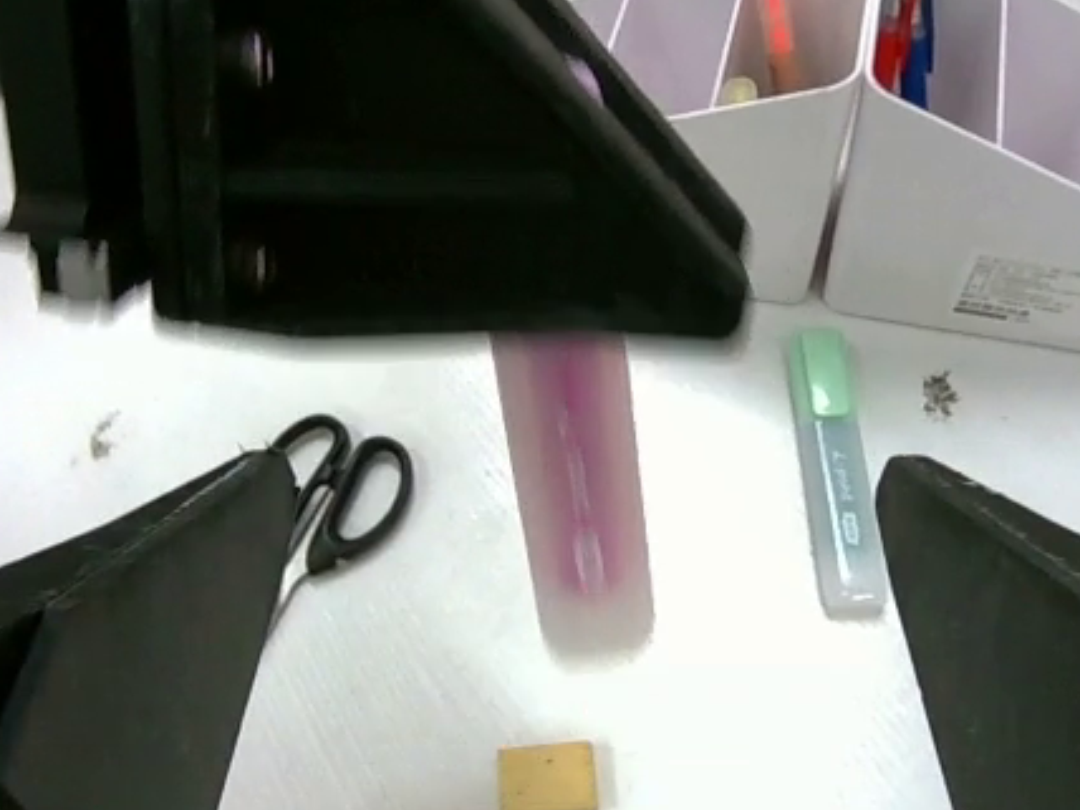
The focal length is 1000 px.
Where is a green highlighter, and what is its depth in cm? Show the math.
Pixel: (849, 561)
Edge pixels: (816, 332), (856, 614)
Size in pixels = √((856 - 816)² + (614 - 332)²) = 285 px
Physical size ≈ 11.3 cm
Depth = focal length · physical size / size in pixels = 1000 · 11.3 / 285 = 39.6 cm
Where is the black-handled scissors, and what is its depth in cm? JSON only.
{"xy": [321, 543], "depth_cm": 38.6}
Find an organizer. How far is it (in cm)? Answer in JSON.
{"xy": [685, 31], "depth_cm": 40.9}
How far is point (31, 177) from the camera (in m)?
0.121
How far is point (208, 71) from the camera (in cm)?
11.8
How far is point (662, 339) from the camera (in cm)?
14.8
